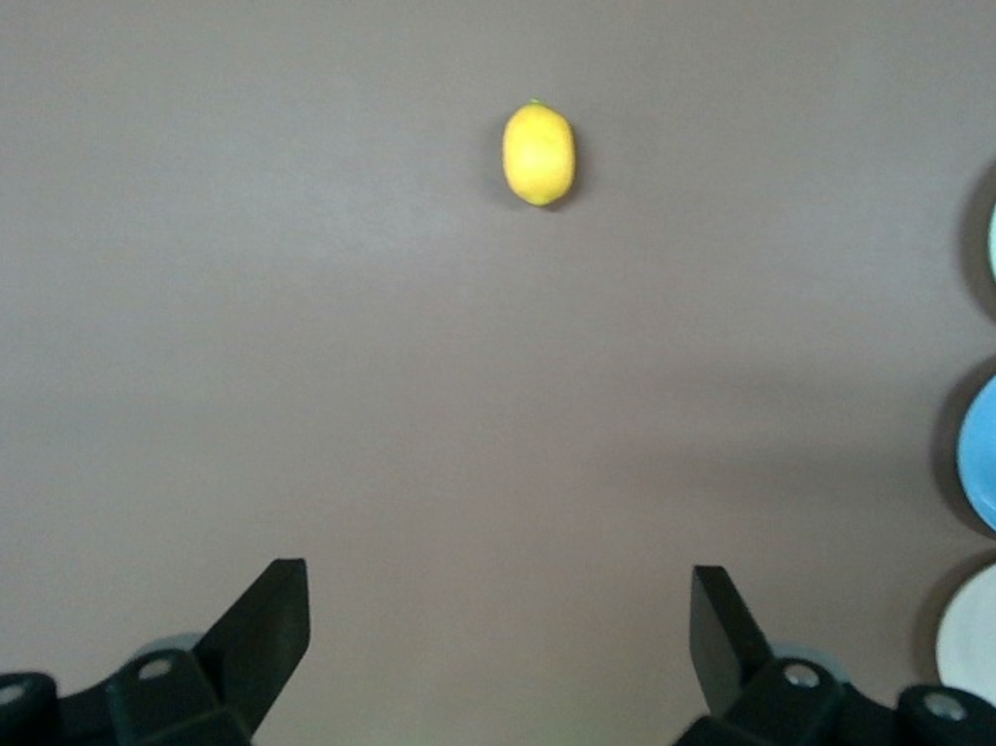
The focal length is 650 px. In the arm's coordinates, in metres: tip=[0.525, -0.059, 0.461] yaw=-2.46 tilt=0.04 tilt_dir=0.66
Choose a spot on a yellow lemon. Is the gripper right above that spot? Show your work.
Yellow lemon: pixel (540, 155)
Going straight down, the gripper lands at: (550, 373)
Error right in the picture: about -0.004 m
Error up in the picture: about 0.194 m
Picture right, in the arm's axes = (cos(yaw), sin(yaw)) = (cos(-2.46), sin(-2.46)) = (-0.777, -0.630)
Picture up, in the arm's axes = (-sin(yaw), cos(yaw)) = (0.630, -0.777)
Move = error right * picture right + error up * picture up = -0.004 * (-0.777, -0.630) + 0.194 * (0.630, -0.777) = (0.125, -0.148) m
Goal = tip + move = (0.525, -0.059) + (0.125, -0.148) = (0.650, -0.207) m
Length of the move = sqrt(0.125^2 + (-0.148)^2) = 0.194 m
Lined up (within 0.02 m)? 0.194 >= 0.02, so no
